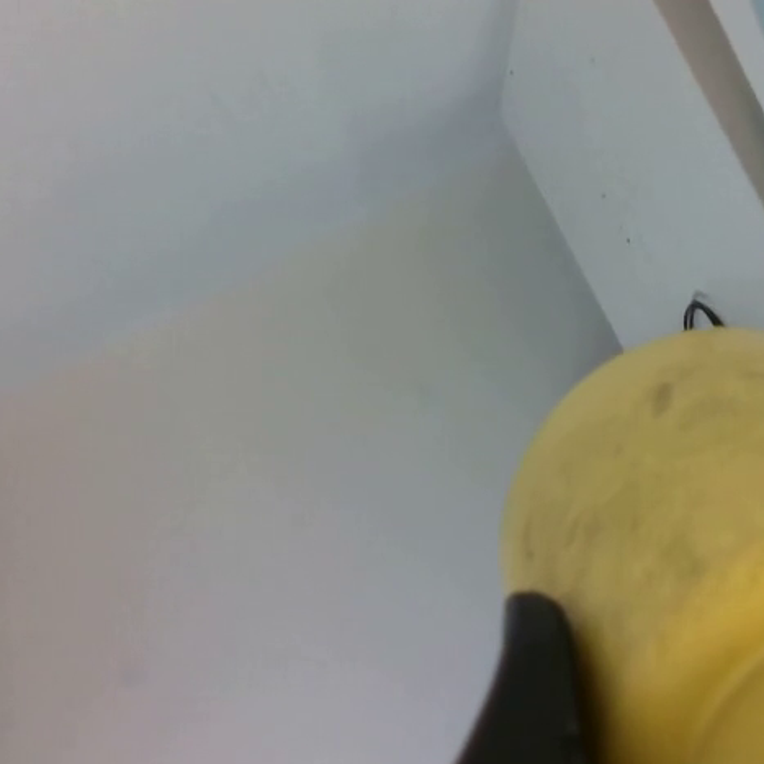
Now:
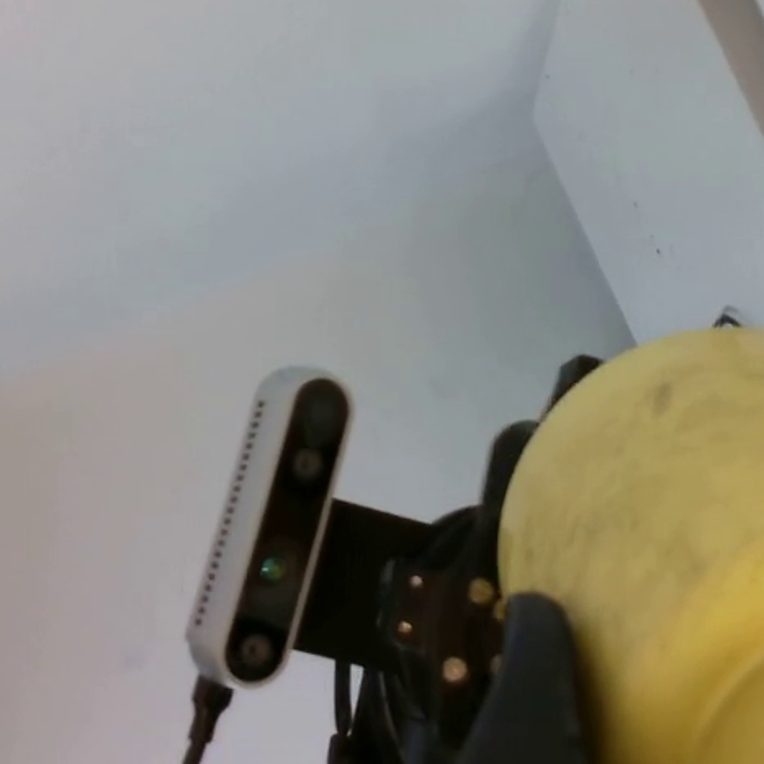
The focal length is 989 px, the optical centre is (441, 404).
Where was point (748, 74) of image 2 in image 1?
[702, 62]
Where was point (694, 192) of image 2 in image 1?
[658, 181]
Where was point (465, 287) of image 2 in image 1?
[441, 285]
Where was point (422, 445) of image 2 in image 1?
[406, 446]
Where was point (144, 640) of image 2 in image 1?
[136, 652]
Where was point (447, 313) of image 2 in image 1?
[425, 312]
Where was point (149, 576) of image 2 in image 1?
[138, 588]
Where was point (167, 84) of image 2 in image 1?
[126, 96]
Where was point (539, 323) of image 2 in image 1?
[517, 318]
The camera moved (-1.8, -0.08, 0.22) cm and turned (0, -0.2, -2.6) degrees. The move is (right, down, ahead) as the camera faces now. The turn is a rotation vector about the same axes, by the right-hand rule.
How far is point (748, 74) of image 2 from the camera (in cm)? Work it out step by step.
Same point in image 1: (702, 62)
Lens distortion: small
Without the rotation = (702, 62) rotated by (0, 0.2, 2.6) degrees = (721, 74)
Disparity in x = 721 - 748 = -27 px
Pixels from centre = 721 - 441 = 280 px
Depth = (focal length * move right - pixels from centre * move ahead) / disparity = (989 * (-1.8) - 280 * 0.22) / (-27) = (-1780.2 - 61.6) / (-27) = -1841.8 / (-27) = 68.2 cm
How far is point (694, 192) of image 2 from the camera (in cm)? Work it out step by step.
Same point in image 1: (658, 181)
Lens distortion: small
Without the rotation = (658, 181) rotated by (0, 0.2, 2.6) degrees = (672, 191)
Disparity in x = 672 - 694 = -22 px
Pixels from centre = 672 - 441 = 231 px
Depth = (focal length * move right - pixels from centre * move ahead) / disparity = (989 * (-1.8) - 231 * 0.22) / (-22) = (-1780.2 - 50.82) / (-22) = -1831.02 / (-22) = 83.2 cm
